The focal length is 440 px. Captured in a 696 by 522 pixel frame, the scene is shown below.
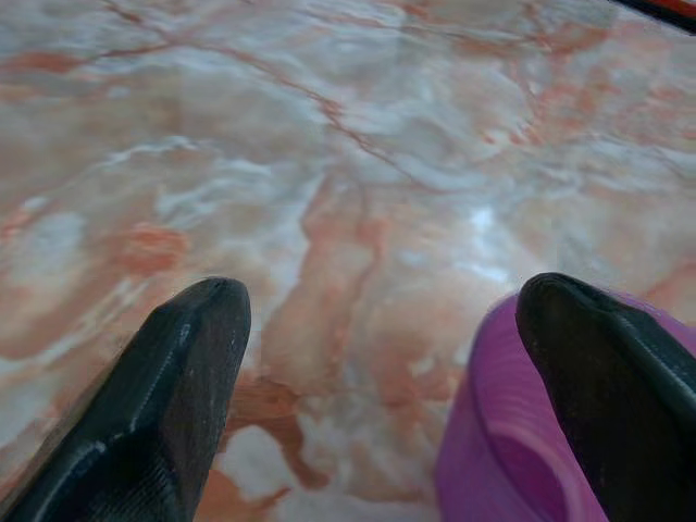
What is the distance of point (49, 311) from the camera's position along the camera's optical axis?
0.686ft

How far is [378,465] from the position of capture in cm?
17.2

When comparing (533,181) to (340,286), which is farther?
(533,181)

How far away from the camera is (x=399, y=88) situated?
405mm

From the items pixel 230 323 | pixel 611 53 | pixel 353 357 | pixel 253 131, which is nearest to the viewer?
pixel 230 323

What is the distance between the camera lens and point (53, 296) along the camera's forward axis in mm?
215

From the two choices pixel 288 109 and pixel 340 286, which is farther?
pixel 288 109

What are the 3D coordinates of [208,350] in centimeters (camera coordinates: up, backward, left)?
(-1.5, -7.6, 2.5)

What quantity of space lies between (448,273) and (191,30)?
1.307 ft

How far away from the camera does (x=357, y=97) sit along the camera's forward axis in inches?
15.19

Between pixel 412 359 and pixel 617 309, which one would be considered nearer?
pixel 617 309

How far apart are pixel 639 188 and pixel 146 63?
16.75 inches

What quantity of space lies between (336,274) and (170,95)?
0.24 metres

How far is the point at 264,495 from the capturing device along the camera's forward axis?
6.34 inches

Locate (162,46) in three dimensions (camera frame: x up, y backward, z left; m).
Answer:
(0.211, -0.430, 0.184)

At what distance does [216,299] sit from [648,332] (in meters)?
0.07

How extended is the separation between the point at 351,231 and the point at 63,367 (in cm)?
15.8

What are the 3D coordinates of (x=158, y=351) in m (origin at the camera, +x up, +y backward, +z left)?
(-0.013, -0.066, 0.029)

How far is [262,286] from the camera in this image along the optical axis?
0.23 m

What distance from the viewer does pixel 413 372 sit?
202 millimetres

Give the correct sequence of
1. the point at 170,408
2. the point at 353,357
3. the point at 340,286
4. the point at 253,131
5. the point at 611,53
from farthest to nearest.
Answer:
the point at 611,53, the point at 253,131, the point at 340,286, the point at 353,357, the point at 170,408

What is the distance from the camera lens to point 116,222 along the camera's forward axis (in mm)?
254

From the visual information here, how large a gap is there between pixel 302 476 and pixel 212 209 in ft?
0.54
